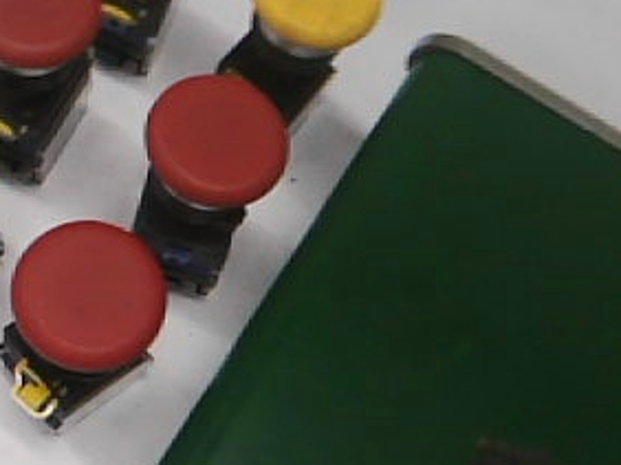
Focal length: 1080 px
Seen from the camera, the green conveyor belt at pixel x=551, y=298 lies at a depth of 29 cm.
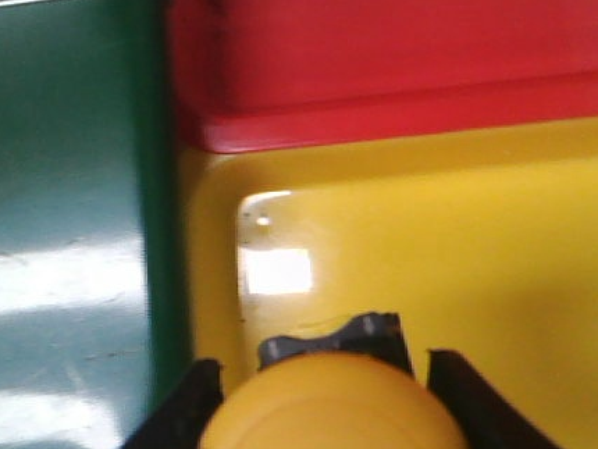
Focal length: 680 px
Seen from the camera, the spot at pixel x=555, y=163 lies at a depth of 28 cm.
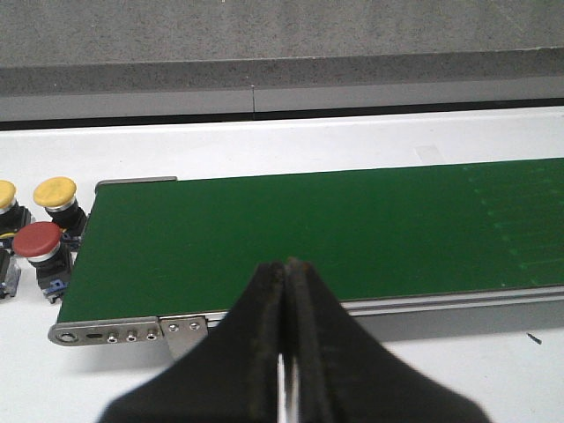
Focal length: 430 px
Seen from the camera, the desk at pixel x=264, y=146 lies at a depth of 58 cm.
